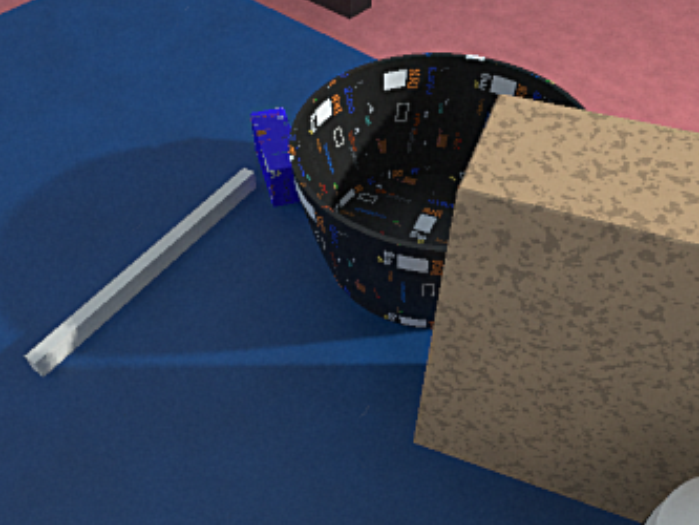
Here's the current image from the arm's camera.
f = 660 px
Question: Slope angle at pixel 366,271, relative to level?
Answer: 78 degrees

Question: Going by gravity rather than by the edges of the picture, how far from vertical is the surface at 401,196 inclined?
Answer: 90 degrees

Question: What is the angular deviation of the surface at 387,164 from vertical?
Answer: 17 degrees

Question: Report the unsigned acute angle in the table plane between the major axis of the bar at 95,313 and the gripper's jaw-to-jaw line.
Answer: 52 degrees

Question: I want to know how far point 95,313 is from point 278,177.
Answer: 15.2 centimetres

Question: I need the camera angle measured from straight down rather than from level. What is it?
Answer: 42 degrees

